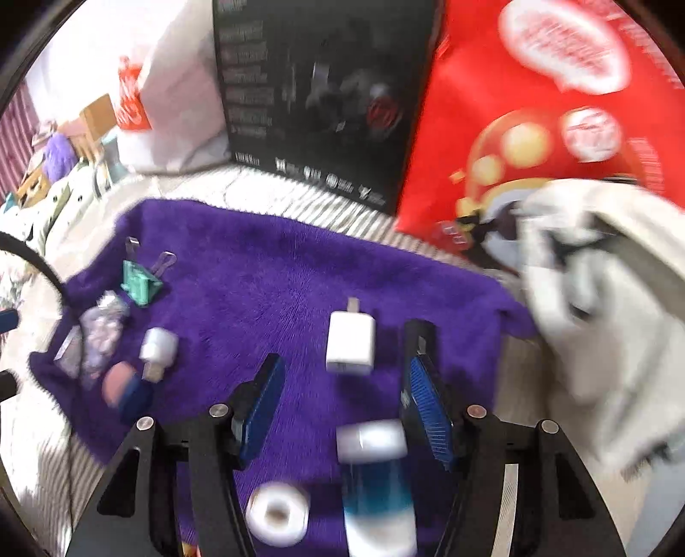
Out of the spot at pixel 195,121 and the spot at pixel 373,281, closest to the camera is the spot at pixel 373,281.
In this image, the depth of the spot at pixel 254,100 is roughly 19.5cm.
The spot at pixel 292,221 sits 18.0cm from the camera.
